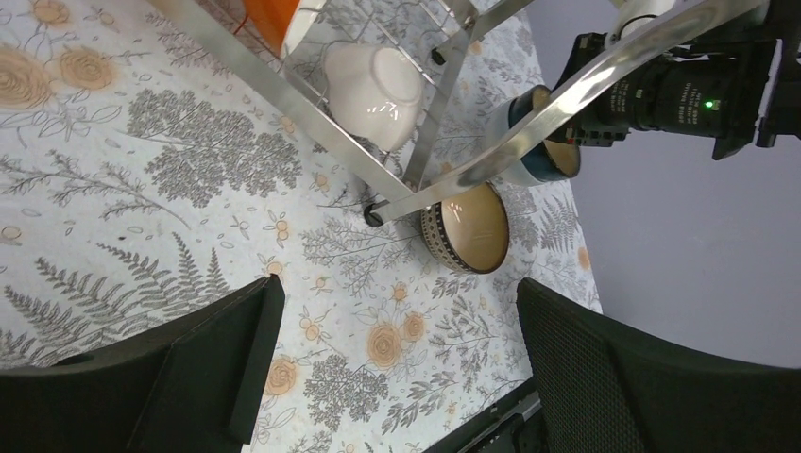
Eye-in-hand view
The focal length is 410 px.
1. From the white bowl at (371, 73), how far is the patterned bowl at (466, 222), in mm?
Around 199 mm, point to point.
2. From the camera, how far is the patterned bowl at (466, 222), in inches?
It's 17.8 in away.
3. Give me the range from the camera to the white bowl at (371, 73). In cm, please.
It's roughly 31.8 cm from the lens.
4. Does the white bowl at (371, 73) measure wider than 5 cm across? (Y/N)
Y
